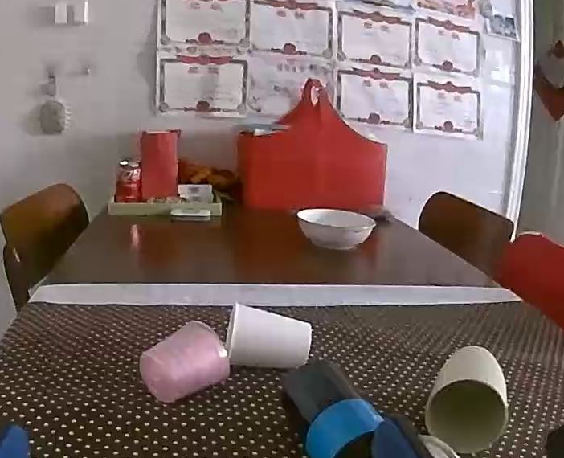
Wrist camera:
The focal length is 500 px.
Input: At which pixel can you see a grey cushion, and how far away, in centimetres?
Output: no grey cushion visible
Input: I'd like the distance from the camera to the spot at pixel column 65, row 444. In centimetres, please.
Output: ~37.6 cm
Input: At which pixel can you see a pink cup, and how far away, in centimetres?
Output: column 182, row 361, 45.4 cm
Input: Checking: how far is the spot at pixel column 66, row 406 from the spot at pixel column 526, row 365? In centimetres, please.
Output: ~57.4 cm
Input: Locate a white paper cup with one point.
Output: column 268, row 337
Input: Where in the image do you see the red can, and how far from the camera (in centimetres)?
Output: column 128, row 181, 131.0 cm
